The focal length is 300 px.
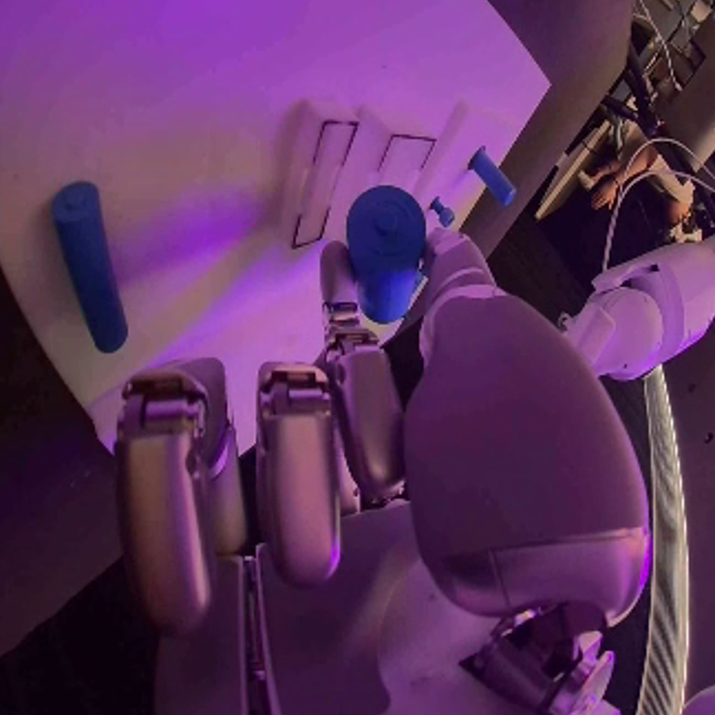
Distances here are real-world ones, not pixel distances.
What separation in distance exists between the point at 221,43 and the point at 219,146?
30mm

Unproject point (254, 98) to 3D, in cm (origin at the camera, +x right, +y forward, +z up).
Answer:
(-3.8, 8.4, 7.0)

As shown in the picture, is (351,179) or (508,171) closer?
(351,179)

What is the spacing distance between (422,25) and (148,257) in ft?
0.455

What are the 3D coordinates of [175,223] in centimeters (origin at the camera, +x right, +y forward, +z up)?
(-7.0, 9.8, 3.8)

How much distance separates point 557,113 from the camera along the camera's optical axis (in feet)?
0.945

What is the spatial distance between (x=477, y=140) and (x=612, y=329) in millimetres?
205

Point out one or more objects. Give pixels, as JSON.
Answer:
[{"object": "blue block", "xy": [387, 246]}, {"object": "board", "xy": [151, 25]}, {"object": "blue cylinder", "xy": [87, 265]}]

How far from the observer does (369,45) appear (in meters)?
0.093

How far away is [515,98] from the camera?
191 mm

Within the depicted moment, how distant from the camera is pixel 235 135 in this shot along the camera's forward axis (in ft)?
0.295

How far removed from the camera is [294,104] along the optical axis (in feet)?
0.316

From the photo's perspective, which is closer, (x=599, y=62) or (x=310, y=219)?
(x=310, y=219)

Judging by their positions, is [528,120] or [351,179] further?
[528,120]

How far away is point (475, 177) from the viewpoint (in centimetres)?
25.4

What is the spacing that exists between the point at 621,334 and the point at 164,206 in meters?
0.371

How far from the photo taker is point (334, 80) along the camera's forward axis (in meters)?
0.098

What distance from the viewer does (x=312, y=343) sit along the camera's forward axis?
0.270 meters
